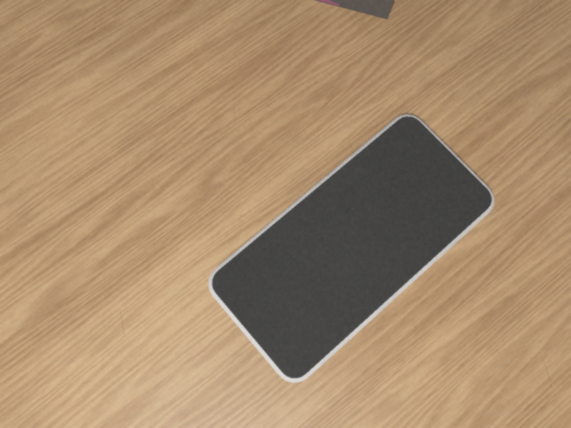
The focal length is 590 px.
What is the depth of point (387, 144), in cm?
34.4
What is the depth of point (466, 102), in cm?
36.1
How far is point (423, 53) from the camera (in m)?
0.370
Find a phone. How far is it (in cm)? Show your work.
Pixel: (350, 246)
Endpoints: (247, 336), (451, 150)
Apparent span = √((451 - 247)² + (336 - 150)²) = 276 px
True span ≈ 15.7 cm
Depth = focal length × true span / apparent span = 590 × 15.7 / 276 = 33.6 cm
